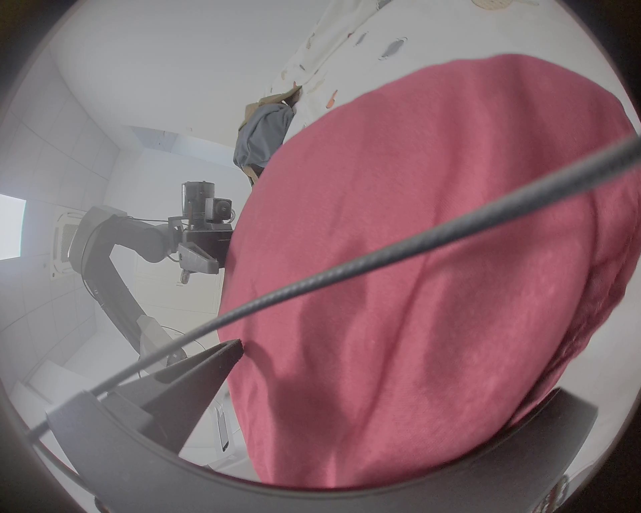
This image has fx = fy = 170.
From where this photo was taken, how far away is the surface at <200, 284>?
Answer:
228 centimeters
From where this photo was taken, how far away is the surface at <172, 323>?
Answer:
194 centimeters
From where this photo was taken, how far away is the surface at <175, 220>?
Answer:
23 centimeters
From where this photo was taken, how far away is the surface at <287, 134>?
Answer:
49 centimeters
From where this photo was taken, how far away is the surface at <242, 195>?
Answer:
284 centimeters
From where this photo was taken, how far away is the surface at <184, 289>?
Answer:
210 centimeters
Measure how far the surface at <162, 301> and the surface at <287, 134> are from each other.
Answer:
274 centimeters
